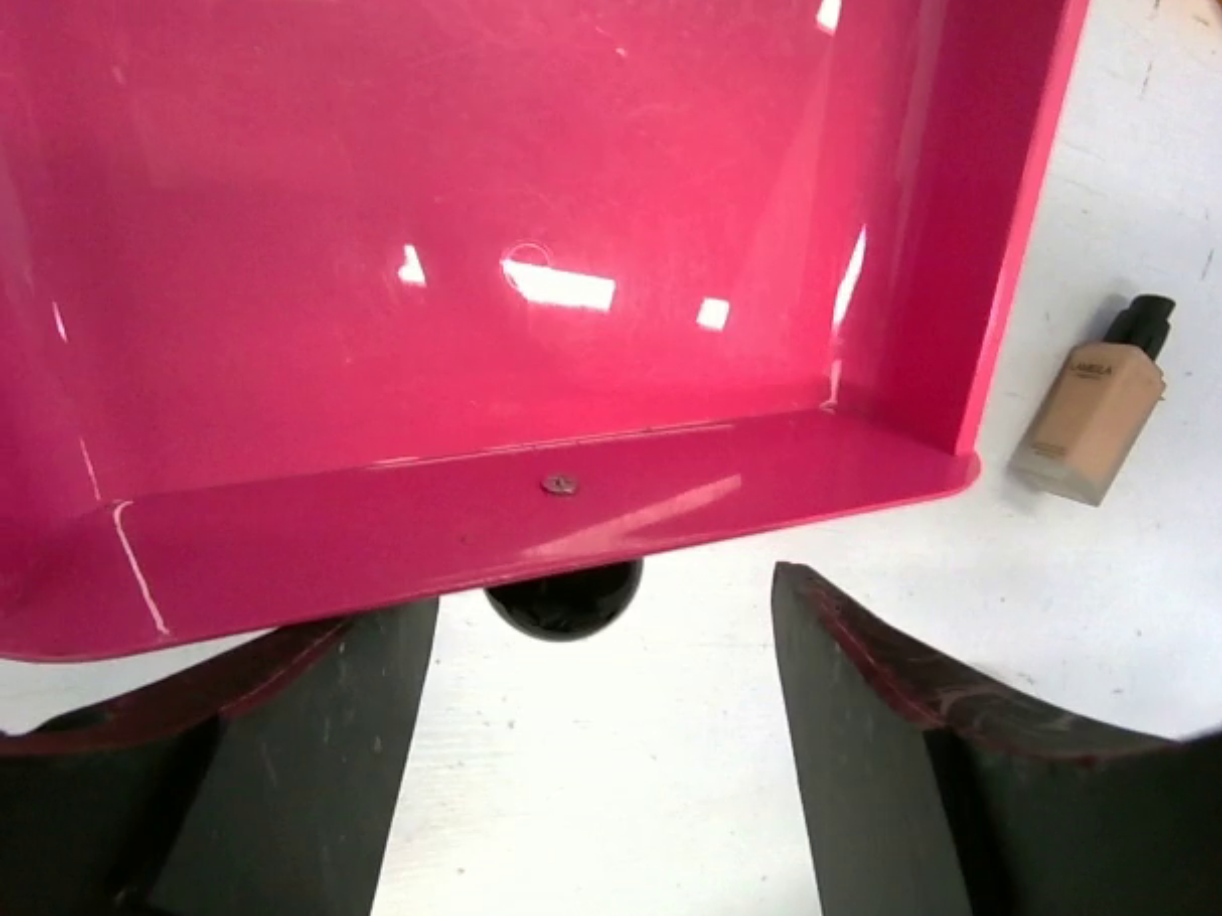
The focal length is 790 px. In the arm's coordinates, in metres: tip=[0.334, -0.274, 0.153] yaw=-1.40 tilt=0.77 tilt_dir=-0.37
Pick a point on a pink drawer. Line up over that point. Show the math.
Pink drawer: at (504, 240)
Spot straight below the gripper: (600, 577)
Offset right in the picture ≈ -0.015 m
Offset up in the picture ≈ 0.061 m
Picture right, in the arm's axes = (cos(yaw), sin(yaw)) = (cos(-1.40), sin(-1.40)) = (0.170, -0.985)
Picture up, in the arm's axes = (-sin(yaw), cos(yaw)) = (0.985, 0.170)
Move = offset right × picture right + offset up × picture up = -0.015 × (0.170, -0.985) + 0.061 × (0.985, 0.170) = (0.058, 0.025) m
New position = tip + move = (0.334, -0.274) + (0.058, 0.025) = (0.392, -0.249) m
Length of the move = √(0.058² + 0.025²) = 0.063 m
Already lined up (within 0.02 m)? 0.063 ≥ 0.02, so no
